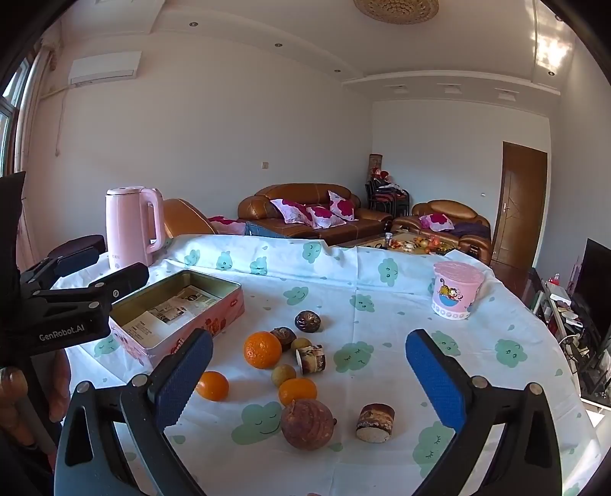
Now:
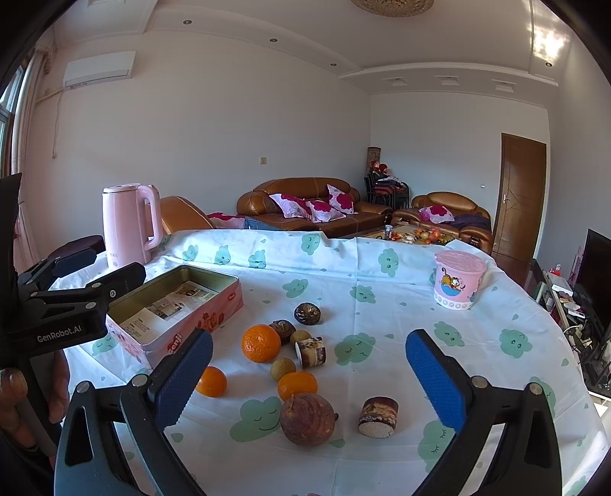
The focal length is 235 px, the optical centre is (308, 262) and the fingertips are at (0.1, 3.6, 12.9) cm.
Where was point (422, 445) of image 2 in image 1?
[417, 450]
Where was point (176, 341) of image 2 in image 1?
[179, 345]
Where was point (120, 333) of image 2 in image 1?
[123, 336]
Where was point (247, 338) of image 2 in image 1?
[249, 344]
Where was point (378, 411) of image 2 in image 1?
[375, 417]
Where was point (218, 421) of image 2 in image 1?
[219, 424]
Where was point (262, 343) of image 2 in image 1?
[264, 350]
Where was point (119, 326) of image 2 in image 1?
[122, 329]
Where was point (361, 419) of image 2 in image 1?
[359, 424]
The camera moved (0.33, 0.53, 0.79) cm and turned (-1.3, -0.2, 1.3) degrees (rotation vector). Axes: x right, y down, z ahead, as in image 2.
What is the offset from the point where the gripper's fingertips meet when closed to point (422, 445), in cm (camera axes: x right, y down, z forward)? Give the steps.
Match in image 1: (417, 450)
Lens distortion: too large to triangulate
Estimated depth: about 14.7 cm
Right of the camera: about 10.5 cm
Down from the camera: about 16.7 cm
From the fingertips = (right, down, depth) - fingertips = (10.5, 16.7, 14.7) - (0.1, 3.6, 12.9) = (10.4, 13.1, 1.8) cm
Would closing now pinch that exact spot? no
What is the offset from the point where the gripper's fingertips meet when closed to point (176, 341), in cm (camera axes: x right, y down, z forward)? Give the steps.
Match in image 1: (179, 345)
Lens distortion: too large to triangulate
Estimated depth: about 24.2 cm
Right of the camera: about -16.1 cm
Down from the camera: about 9.6 cm
From the fingertips = (right, down, depth) - fingertips = (-16.1, 9.6, 24.2) - (0.1, 3.6, 12.9) = (-16.2, 6.0, 11.3) cm
Would closing now pinch that exact spot? no
